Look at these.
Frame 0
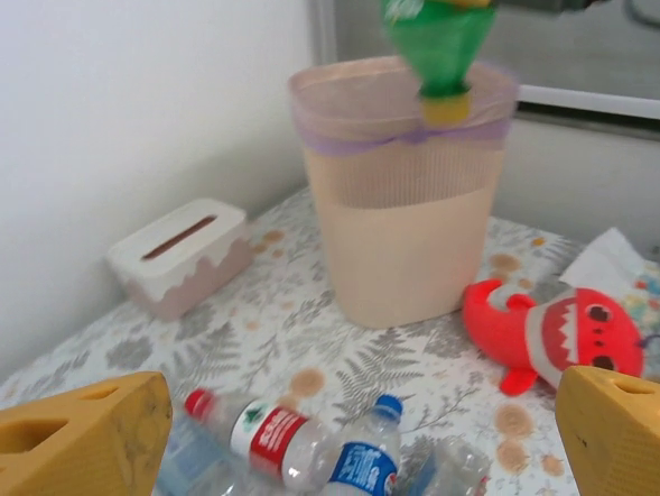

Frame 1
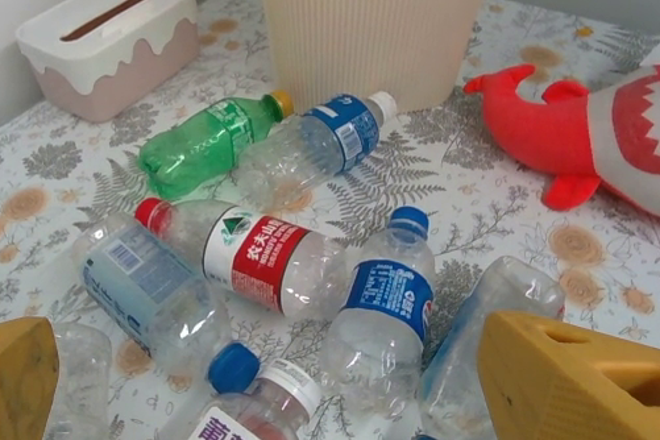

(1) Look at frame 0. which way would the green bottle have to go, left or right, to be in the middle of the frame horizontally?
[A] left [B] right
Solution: [A]
